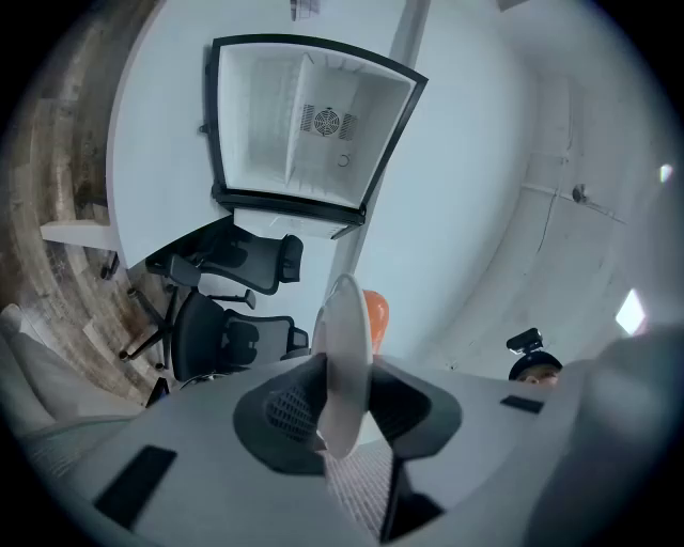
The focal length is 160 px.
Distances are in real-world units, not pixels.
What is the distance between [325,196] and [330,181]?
9.9cm

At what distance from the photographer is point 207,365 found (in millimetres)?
767

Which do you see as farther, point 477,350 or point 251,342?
point 477,350

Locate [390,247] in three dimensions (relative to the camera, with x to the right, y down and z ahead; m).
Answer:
(0.363, -0.172, 1.159)

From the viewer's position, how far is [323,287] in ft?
4.226

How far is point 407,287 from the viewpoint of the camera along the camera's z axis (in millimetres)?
1377

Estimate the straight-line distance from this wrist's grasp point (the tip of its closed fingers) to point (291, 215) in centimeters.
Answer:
43.9

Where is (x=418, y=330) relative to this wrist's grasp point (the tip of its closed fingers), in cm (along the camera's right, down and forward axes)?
(90.3, 66.3, 163.4)

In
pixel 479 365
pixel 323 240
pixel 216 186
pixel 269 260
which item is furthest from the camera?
pixel 479 365

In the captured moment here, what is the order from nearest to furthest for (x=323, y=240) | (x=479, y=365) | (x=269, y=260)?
1. (x=269, y=260)
2. (x=323, y=240)
3. (x=479, y=365)

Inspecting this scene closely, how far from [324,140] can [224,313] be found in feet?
4.016

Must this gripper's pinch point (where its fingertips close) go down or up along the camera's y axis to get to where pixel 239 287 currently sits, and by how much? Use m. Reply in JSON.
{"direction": "down", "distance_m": 0.063}

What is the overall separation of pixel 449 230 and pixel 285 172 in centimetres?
128.6

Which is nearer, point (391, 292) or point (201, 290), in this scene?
point (201, 290)

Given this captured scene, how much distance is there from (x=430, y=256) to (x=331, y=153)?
3.680 ft

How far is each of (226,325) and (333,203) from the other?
43.98 inches

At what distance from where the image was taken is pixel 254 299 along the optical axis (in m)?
0.913

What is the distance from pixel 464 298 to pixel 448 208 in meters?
1.146

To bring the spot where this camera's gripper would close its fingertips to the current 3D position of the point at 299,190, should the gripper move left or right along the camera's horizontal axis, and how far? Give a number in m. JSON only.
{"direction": "left", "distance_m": 0.133}

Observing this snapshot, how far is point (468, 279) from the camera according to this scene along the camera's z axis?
1.469 metres

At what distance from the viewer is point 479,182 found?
0.990 m

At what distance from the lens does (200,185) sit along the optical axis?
319 mm

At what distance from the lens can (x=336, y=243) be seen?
1.117 m

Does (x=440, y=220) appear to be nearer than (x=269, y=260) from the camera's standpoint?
No

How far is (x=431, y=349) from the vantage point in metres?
1.940

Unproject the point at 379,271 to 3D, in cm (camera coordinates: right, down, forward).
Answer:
(30.2, 1.1, 125.0)

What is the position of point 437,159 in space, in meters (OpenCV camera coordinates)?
(0.668, -0.773, 0.893)
